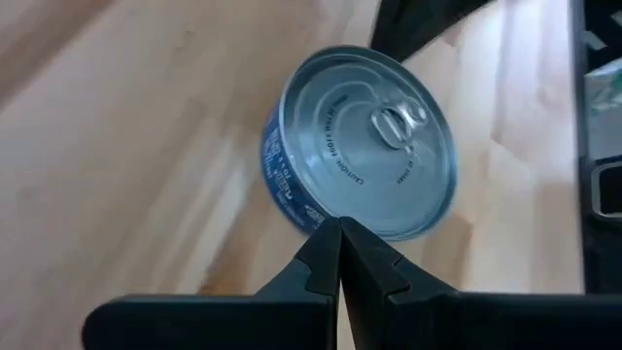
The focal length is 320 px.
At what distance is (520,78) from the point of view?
0.259 meters

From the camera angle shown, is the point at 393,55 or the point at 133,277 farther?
the point at 393,55

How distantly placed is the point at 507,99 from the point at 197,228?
0.242 m

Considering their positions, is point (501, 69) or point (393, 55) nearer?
point (393, 55)

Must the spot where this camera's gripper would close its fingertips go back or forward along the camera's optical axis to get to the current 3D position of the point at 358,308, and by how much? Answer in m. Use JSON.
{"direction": "back", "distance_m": 0.031}

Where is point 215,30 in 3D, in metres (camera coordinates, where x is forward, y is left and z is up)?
(0.151, 0.047, 0.071)

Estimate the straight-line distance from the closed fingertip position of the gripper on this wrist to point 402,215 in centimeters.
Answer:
2.9

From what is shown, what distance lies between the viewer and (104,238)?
0.356ft

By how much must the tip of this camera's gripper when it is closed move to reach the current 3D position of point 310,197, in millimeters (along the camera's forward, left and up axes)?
(1, 11, 12)

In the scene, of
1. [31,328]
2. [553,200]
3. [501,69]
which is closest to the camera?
[31,328]

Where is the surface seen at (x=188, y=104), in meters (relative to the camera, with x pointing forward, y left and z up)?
(0.135, 0.054, 0.032)

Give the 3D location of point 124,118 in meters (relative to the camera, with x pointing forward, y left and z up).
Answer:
(0.123, 0.074, 0.023)

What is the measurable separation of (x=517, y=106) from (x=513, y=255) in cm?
12.1

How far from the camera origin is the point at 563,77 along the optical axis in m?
0.292

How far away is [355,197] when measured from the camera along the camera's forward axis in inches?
4.72

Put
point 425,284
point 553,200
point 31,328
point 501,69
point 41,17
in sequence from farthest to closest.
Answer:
1. point 501,69
2. point 553,200
3. point 41,17
4. point 31,328
5. point 425,284

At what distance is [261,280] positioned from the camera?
127mm

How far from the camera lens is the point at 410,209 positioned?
0.126 metres

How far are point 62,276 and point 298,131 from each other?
9.2cm

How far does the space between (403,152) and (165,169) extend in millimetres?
98

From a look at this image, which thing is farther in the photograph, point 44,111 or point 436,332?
point 44,111

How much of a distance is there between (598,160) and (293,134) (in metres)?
0.274

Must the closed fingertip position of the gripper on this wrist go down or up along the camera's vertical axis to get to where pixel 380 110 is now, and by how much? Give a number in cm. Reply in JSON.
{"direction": "up", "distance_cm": 4.8}

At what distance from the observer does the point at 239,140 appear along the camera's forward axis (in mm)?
140

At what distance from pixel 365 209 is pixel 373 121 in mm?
38

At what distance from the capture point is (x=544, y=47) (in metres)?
0.295

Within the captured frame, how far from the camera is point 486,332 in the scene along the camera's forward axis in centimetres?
3.6
